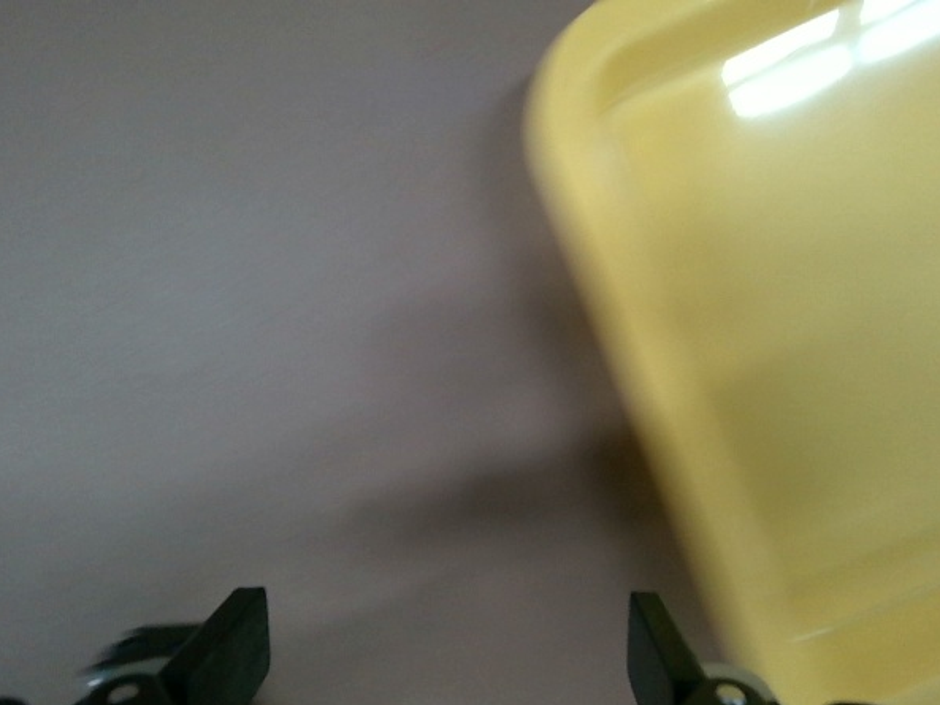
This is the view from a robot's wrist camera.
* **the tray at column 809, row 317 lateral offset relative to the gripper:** 125 millimetres right.
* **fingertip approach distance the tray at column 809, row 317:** 65 millimetres.
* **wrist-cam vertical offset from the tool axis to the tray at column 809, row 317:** 76 millimetres up.
